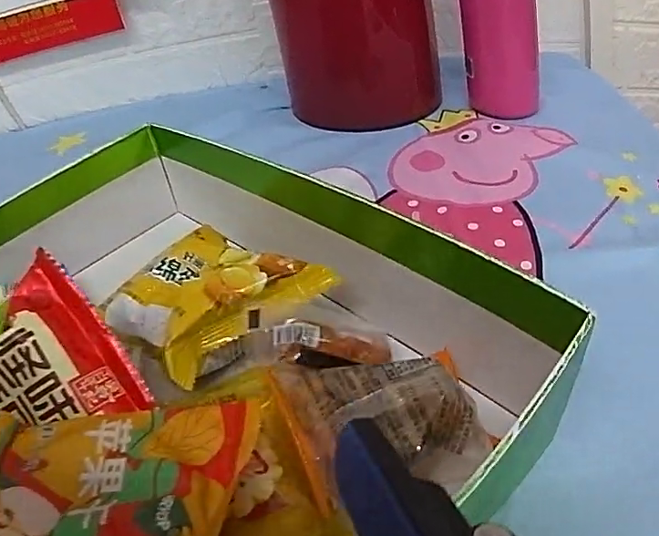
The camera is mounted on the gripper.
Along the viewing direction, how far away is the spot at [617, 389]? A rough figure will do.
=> It's roughly 22 cm from the lens.
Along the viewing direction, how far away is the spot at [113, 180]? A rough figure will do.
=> It's roughly 32 cm from the lens.
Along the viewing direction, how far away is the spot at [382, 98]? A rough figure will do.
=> It's roughly 43 cm from the lens.
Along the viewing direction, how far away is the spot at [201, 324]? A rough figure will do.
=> It's roughly 22 cm from the lens.
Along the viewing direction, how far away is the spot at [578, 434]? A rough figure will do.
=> It's roughly 21 cm from the lens.
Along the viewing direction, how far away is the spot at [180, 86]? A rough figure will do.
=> It's roughly 56 cm from the lens.
